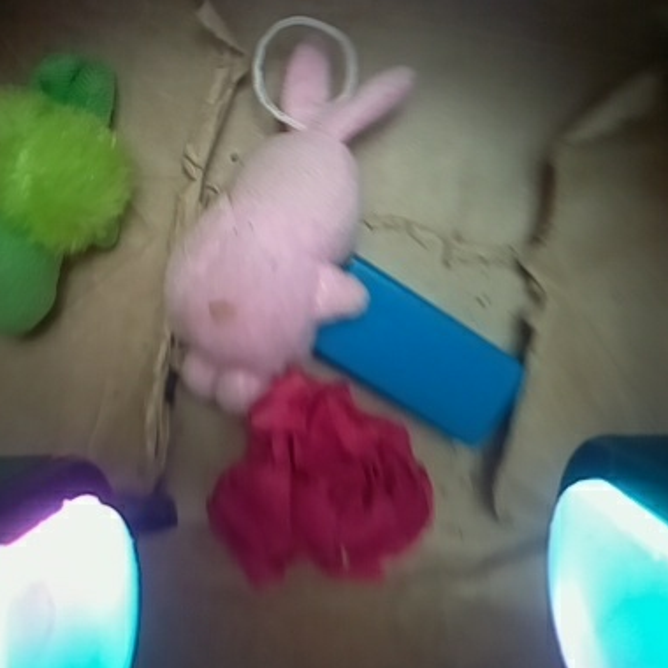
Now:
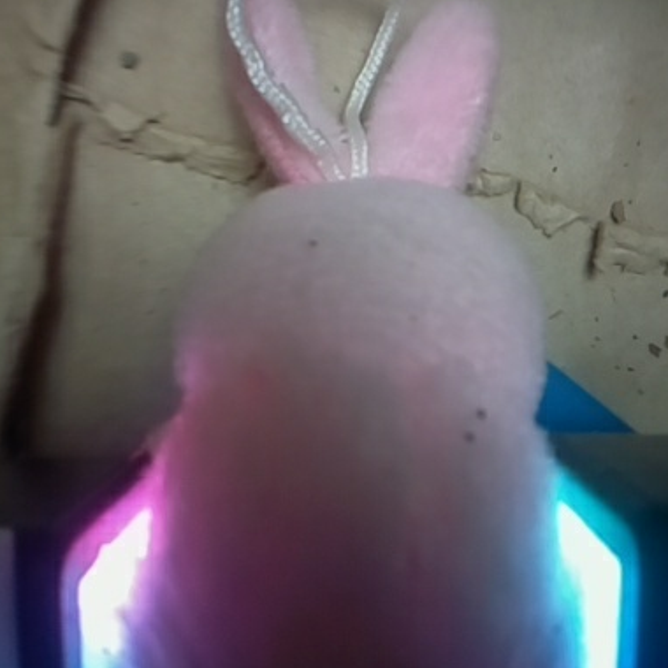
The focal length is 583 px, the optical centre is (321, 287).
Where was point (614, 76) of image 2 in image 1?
[454, 173]
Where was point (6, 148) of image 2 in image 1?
[176, 210]
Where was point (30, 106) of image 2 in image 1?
[187, 191]
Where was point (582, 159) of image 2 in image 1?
[440, 211]
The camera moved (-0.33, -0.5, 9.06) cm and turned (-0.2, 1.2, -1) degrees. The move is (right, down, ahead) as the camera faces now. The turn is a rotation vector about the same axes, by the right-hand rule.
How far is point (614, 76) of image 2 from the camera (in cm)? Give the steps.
Match in image 1: (454, 173)
Lens distortion: too large to triangulate
Estimated depth ≈ 7.3 cm
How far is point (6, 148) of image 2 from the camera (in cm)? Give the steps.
Match in image 1: (176, 210)
Lens distortion: too large to triangulate
Estimated depth ≈ 7.5 cm
